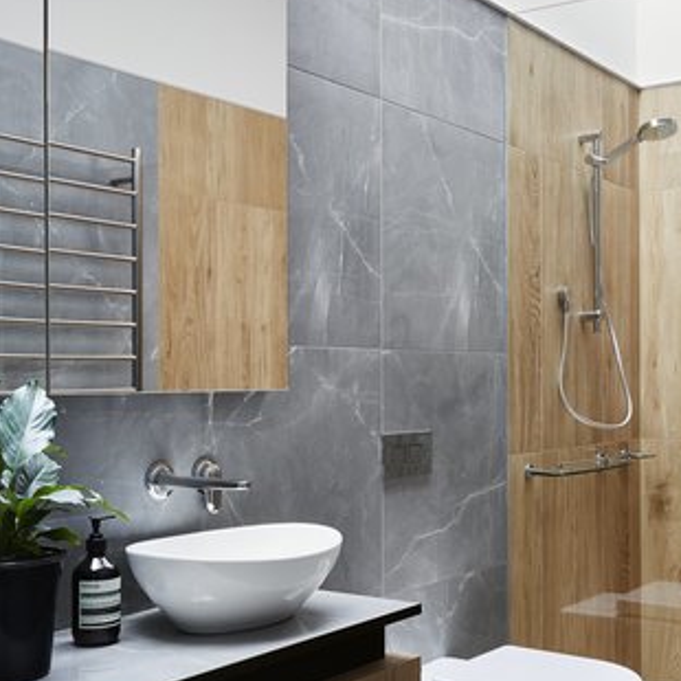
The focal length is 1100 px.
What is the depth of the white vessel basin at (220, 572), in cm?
187.1
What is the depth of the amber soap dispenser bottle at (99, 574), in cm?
184.9
